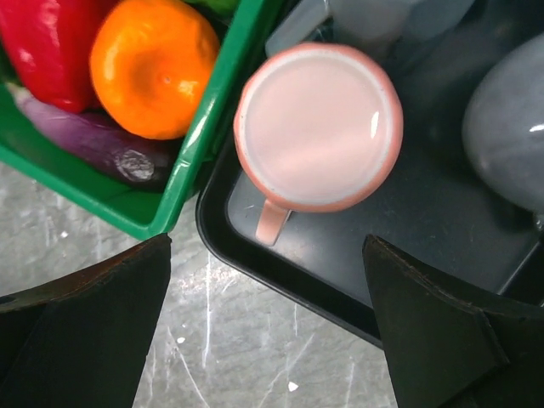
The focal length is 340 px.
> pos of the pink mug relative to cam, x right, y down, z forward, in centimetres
(1.8, -3.7, 15.3)
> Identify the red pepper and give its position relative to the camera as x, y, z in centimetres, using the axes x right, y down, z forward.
(-13.6, -9.8, 19.5)
